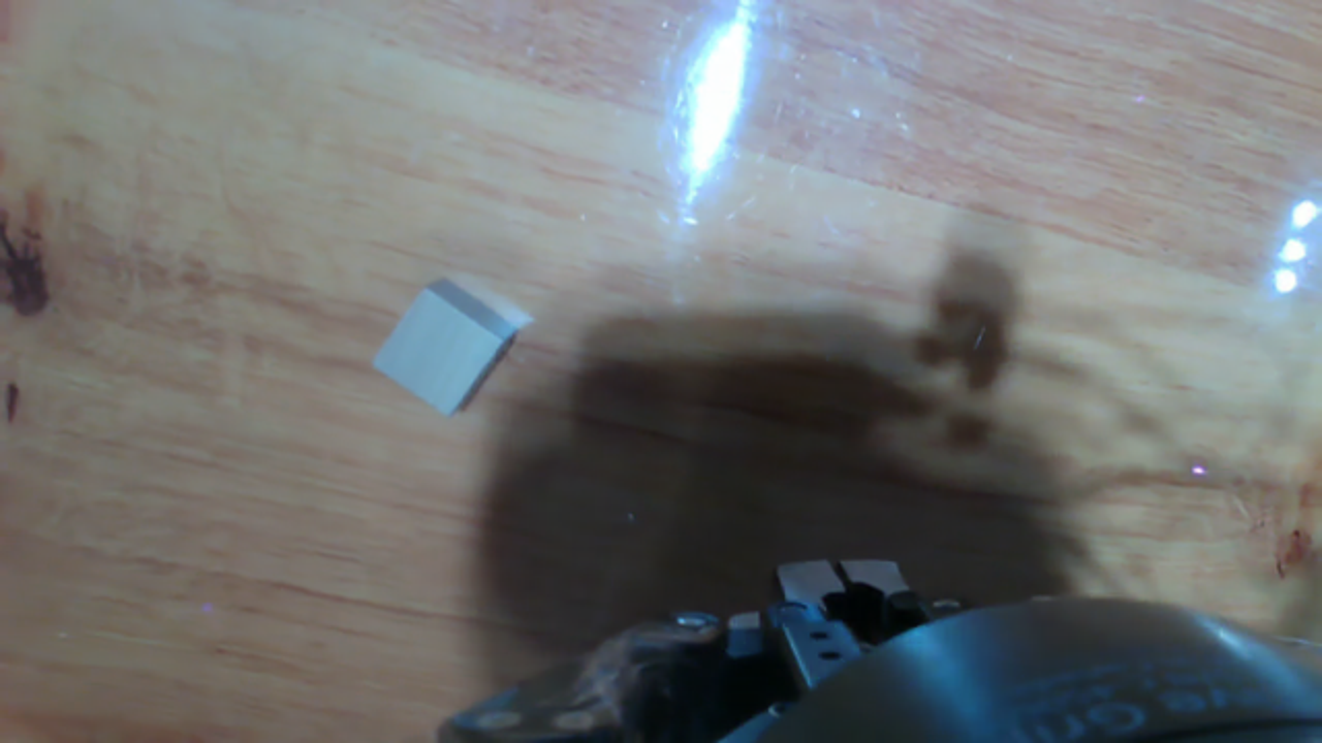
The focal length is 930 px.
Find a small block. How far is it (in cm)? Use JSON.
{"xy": [451, 337], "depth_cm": 28.5}
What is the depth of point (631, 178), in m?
0.306
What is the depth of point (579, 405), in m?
0.319
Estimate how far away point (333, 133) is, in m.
0.304
